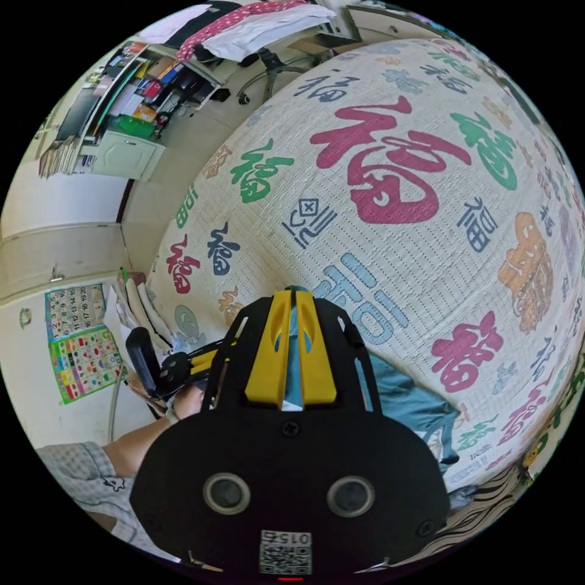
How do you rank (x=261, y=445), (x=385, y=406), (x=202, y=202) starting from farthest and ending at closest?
(x=202, y=202), (x=385, y=406), (x=261, y=445)

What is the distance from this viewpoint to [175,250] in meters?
0.342

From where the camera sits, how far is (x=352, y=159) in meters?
0.189

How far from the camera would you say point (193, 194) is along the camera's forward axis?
11.84 inches

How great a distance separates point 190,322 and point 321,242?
349mm

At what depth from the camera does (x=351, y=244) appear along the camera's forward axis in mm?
213

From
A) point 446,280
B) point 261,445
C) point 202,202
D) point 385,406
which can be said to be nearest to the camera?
point 261,445

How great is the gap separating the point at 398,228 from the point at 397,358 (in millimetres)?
181

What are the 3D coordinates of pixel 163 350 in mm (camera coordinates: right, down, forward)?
(-340, 139, 359)

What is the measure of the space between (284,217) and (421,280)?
210 millimetres

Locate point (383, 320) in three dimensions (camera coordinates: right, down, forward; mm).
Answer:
(123, 31, 215)

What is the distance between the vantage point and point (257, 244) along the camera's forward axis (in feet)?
0.859

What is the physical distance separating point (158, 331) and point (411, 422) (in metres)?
0.637

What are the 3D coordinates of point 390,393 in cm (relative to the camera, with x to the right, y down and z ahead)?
(15.6, 15.4, 22.4)

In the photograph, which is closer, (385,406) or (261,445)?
(261,445)

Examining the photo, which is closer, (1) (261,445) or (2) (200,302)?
(1) (261,445)

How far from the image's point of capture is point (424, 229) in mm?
173

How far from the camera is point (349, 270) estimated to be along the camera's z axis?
0.720 feet

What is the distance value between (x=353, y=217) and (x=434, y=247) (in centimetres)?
11.6

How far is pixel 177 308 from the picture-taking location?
378 millimetres

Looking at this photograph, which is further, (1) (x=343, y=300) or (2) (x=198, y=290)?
(2) (x=198, y=290)

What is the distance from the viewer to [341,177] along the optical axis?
20.1 cm

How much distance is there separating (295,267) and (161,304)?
418 mm
